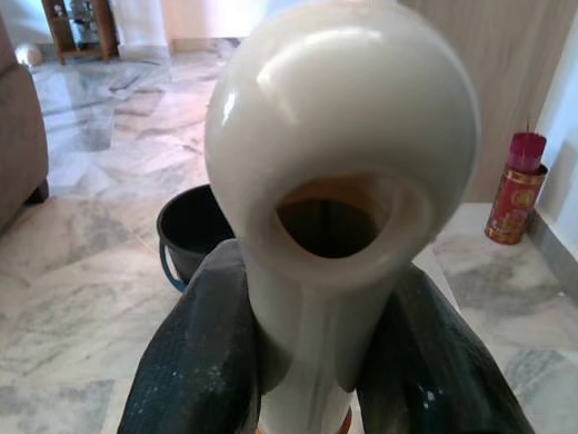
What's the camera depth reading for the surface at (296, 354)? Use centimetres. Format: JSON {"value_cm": 7.1}
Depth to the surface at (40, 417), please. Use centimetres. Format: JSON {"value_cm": 94.0}
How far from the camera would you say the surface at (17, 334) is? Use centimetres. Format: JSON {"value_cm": 111.9}
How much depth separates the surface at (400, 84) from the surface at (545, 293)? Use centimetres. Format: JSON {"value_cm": 112.5}
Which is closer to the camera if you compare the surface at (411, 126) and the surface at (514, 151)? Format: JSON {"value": "surface at (411, 126)"}
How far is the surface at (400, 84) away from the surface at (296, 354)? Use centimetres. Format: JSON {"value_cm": 4.3}
